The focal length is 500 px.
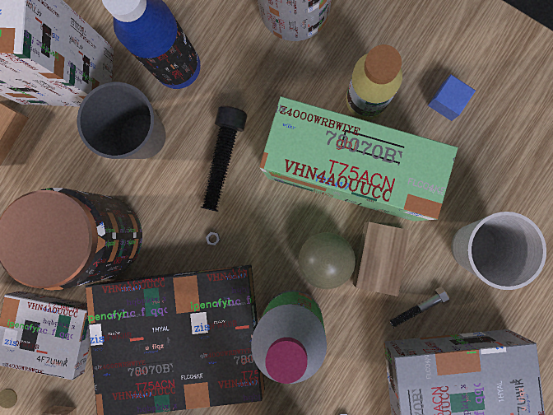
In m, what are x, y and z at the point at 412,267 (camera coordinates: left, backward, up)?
(-0.143, -0.521, -0.063)

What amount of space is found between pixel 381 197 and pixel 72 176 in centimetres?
33.1

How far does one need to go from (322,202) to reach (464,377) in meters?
0.217

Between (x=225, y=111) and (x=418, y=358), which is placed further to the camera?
(x=225, y=111)

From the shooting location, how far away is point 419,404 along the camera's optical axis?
450 mm

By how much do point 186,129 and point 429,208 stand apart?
0.884ft

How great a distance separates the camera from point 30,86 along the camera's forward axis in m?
0.475

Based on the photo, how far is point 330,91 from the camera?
534 millimetres

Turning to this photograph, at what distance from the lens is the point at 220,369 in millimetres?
491

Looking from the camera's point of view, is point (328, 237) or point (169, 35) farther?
point (328, 237)

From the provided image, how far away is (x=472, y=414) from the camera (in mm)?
447

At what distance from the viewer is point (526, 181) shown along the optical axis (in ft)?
1.697

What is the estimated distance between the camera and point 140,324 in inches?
19.59

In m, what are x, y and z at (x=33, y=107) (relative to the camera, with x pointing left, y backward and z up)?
(0.261, -0.554, 0.108)

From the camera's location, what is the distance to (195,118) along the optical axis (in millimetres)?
542

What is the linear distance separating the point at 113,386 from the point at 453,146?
391 mm

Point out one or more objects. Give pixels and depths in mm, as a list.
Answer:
- coin [7,398]: 539 mm
- bolt [223,151]: 515 mm
- cup [501,249]: 499 mm
- block [381,258]: 488 mm

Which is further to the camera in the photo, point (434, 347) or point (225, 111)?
point (225, 111)
